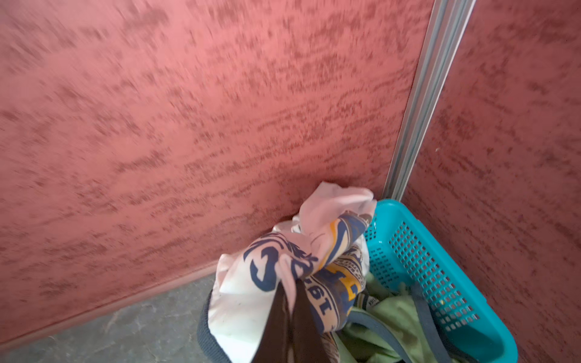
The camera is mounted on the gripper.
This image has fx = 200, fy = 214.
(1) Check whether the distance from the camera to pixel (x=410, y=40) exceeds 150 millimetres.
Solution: yep
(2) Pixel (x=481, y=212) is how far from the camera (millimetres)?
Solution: The depth is 331 millimetres.
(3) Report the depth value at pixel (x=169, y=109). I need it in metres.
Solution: Roughly 0.253 metres from the viewpoint.
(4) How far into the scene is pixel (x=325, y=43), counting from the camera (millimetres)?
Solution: Maybe 260 millimetres.
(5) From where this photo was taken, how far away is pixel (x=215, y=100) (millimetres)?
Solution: I'd estimate 263 millimetres.
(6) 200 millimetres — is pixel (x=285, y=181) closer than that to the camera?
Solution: nope
